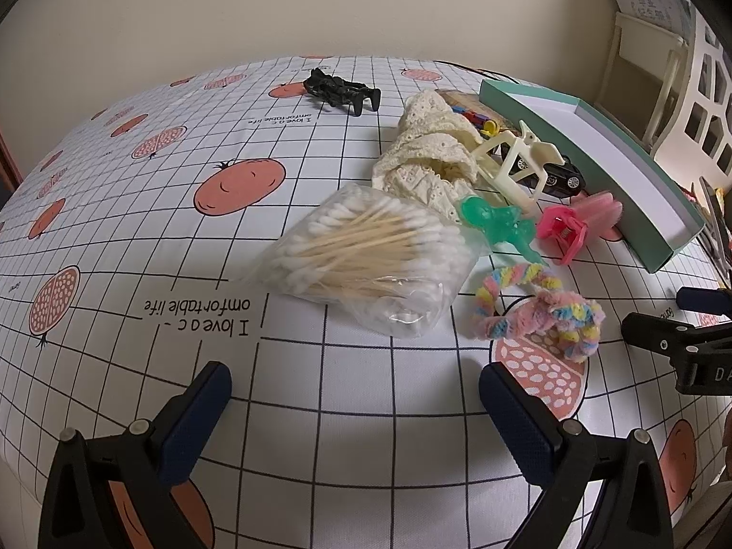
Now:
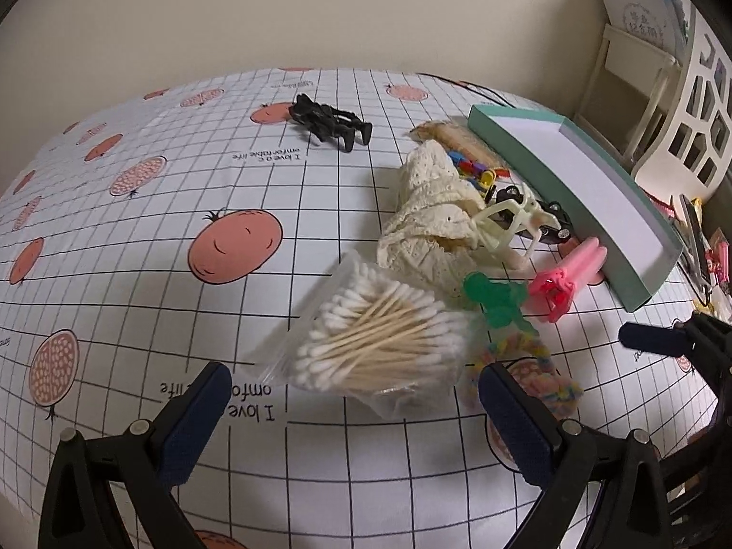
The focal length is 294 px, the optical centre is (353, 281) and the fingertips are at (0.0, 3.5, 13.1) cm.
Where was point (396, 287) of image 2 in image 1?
[386, 201]
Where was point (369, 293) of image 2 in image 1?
[358, 207]
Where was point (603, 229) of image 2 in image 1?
[617, 185]
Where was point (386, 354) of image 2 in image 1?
[368, 260]
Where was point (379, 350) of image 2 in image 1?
[361, 255]
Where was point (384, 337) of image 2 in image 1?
[369, 239]
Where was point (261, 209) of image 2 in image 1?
[268, 158]
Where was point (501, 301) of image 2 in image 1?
[503, 225]
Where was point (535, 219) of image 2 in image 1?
[537, 153]
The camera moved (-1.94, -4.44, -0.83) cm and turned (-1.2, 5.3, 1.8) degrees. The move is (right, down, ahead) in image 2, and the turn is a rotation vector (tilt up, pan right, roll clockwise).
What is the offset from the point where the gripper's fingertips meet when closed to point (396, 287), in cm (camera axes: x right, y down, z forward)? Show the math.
Same point in image 1: (386, 201)
Lens distortion: small
Corrected for the turn = (386, 201) rotated by (1.2, -5.3, -1.8) degrees = (356, 194)
Disparity in y = 194 - 287 = -93 px
Pixels from centre = 194 - 281 = -87 px
Depth = (focal length × move down - pixels from centre × move ahead) / disparity = (294 × (-4.44) - (-87) × (-0.83)) / (-93) = (-1305.36 - 72.21) / (-93) = -1377.57 / (-93) = 14.8 cm
Right of the camera = (x - centre x) × depth / focal length = (396 - 353) × 14.8 / 294 = 2.2 cm
Down from the camera = (y - centre y) × depth / focal length = (287 - 281) × 14.8 / 294 = 0.3 cm
From the fingertips = (right, down, depth) - fingertips = (2.2, 0.3, 14.8) - (0.0, 3.5, 13.1) = (2.2, -3.2, 1.7) cm
If I closed now, would that point be between the fingertips? no
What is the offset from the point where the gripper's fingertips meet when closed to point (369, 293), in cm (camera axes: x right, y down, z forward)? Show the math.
Same point in image 1: (358, 207)
Lens distortion: small
Corrected for the turn = (358, 207) rotated by (1.2, -5.3, -1.8) degrees = (328, 200)
Disparity in y = 200 - 293 = -93 px
Pixels from centre = 200 - 281 = -81 px
Depth = (focal length × move down - pixels from centre × move ahead) / disparity = (294 × (-4.44) - (-81) × (-0.83)) / (-93) = (-1305.36 - 67.23) / (-93) = -1372.59 / (-93) = 14.8 cm
Right of the camera = (x - centre x) × depth / focal length = (369 - 353) × 14.8 / 294 = 0.8 cm
Down from the camera = (y - centre y) × depth / focal length = (293 - 281) × 14.8 / 294 = 0.6 cm
From the fingertips = (right, down, depth) - fingertips = (0.8, 0.6, 14.8) - (0.0, 3.5, 13.1) = (0.8, -2.9, 1.7) cm
If I closed now, would that point be between the fingertips? no
